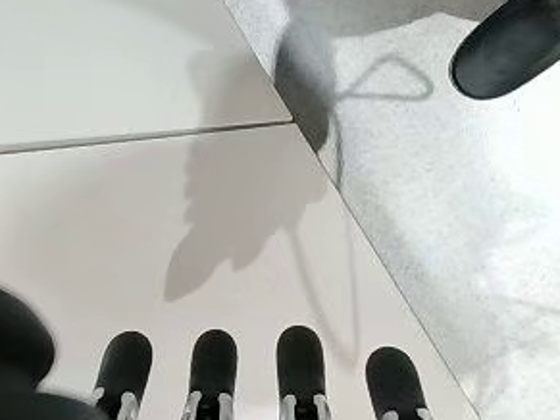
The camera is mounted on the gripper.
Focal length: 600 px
Comparing the point at x=268, y=293 and the point at x=364, y=313, the smaller distance from the camera belongs to the point at x=268, y=293.
The point at x=222, y=195 has a depth from the camera of 315 mm.
Looking through the camera, the point at x=147, y=101 is about 295 mm away.
